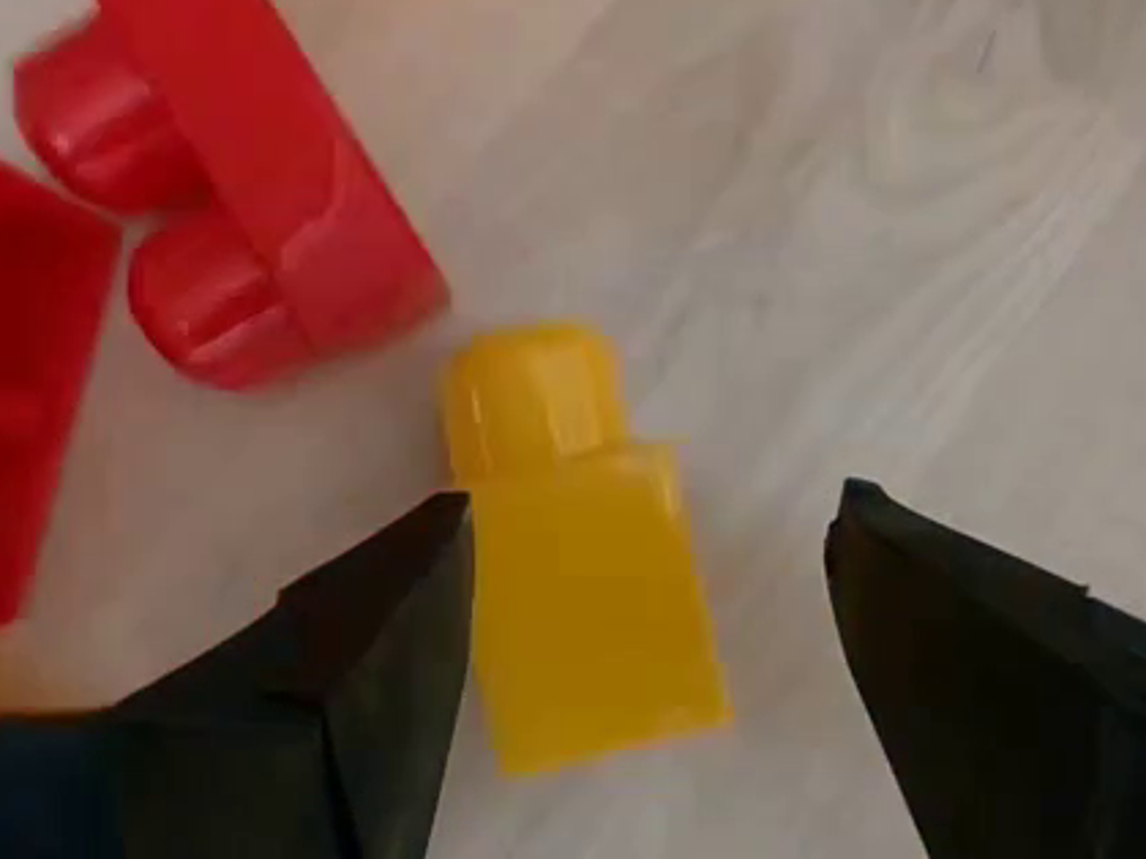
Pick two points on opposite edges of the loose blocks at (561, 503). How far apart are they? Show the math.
Real size ≈ 5.7 cm
Endpoints: (523, 326), (615, 750)
Apparent size = √((615 − 523)² + (750 − 326)²) = 434 px
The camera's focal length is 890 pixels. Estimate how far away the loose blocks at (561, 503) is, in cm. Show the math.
Distance from the camera = focal length × real size / apparent size = 890 × 5.7 / 434 = 11.7 cm
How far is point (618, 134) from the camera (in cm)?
15.8
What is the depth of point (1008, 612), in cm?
7.3
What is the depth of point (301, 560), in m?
0.141
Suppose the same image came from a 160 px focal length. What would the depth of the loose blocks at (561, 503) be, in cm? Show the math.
Distance from the camera = focal length × real size / apparent size = 160 × 5.7 / 434 = 2.1 cm
